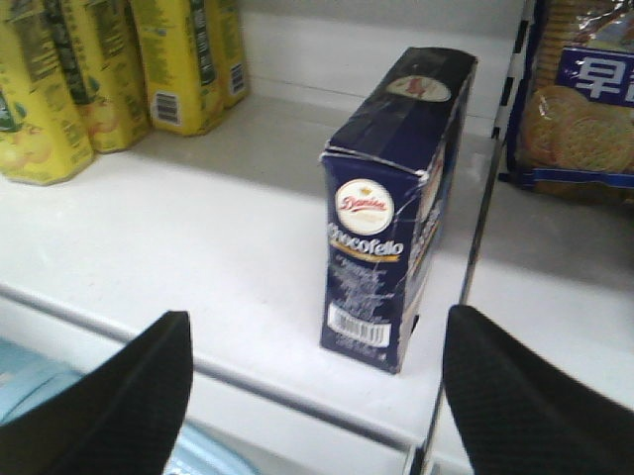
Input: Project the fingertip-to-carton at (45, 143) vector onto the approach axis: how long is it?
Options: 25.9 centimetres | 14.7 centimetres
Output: 25.9 centimetres
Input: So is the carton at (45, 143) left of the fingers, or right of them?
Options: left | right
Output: left
